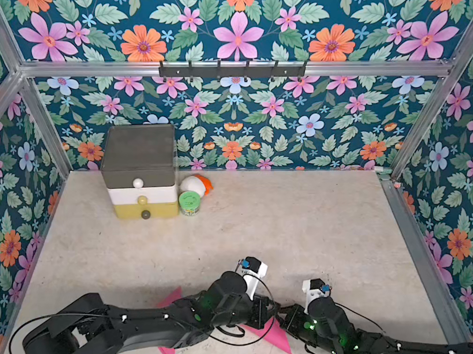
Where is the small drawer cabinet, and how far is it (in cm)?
(139, 175), 93.2 cm
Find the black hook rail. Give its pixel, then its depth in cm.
(191, 72), 92.5 cm
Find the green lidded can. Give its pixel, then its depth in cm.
(190, 202), 107.0 cm
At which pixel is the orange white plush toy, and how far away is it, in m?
(194, 182), 1.121 m
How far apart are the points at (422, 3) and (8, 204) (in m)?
1.19
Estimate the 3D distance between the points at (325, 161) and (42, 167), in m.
0.97
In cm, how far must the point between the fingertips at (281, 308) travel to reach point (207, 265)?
26.5
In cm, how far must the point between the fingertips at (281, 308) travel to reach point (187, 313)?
26.8
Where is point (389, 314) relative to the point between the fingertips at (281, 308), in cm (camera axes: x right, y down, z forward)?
30.6, 4.7, 10.5
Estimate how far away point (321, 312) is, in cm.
67.7
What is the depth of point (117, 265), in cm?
100.0
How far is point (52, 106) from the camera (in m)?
1.06
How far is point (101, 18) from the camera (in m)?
0.86
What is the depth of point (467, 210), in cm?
93.7
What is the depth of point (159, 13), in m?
0.84
